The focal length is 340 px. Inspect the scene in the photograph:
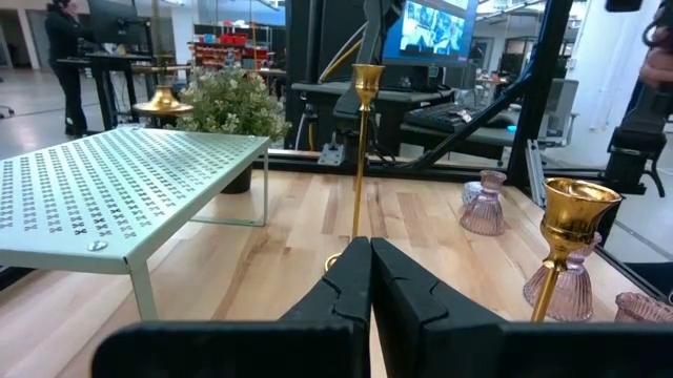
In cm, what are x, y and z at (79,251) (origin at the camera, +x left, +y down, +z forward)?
(14.7, 3.4, 19.1)

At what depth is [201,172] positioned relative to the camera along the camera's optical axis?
1.061 feet

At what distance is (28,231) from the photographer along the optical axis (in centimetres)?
21.0

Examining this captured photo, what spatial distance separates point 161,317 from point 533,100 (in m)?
0.73

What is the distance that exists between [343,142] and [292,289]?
1.548 feet

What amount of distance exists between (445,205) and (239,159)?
396mm

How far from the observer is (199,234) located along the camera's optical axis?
1.591ft

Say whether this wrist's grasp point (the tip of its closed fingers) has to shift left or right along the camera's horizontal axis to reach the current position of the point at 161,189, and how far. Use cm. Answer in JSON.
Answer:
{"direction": "left", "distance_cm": 15.8}

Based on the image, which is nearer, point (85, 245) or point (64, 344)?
point (85, 245)

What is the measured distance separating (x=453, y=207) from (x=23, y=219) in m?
0.57

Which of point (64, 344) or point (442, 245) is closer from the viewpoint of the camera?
point (64, 344)

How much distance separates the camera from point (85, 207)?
24.5 cm

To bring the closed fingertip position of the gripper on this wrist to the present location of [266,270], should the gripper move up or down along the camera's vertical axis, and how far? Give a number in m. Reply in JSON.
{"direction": "down", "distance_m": 0.077}

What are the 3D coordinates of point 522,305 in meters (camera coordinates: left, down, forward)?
(-0.208, 0.129, 0.385)

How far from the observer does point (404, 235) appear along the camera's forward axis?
0.52 meters

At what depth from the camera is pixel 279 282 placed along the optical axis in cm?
39.9

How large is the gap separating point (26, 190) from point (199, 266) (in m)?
0.19

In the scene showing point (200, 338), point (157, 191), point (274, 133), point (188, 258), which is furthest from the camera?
point (274, 133)

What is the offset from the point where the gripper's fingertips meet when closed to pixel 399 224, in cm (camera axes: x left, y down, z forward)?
(-8.5, 3.2, 43.6)

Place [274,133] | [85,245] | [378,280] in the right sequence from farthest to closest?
[274,133]
[85,245]
[378,280]

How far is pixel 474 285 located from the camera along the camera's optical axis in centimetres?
41.5

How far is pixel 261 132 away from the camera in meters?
0.60

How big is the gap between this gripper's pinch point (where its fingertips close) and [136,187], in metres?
0.25

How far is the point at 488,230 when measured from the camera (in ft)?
1.74

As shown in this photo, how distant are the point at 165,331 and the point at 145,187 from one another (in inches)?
11.36

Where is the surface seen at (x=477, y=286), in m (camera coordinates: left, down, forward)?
(-0.169, 0.115, 0.413)

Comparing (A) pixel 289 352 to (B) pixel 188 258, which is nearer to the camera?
(A) pixel 289 352
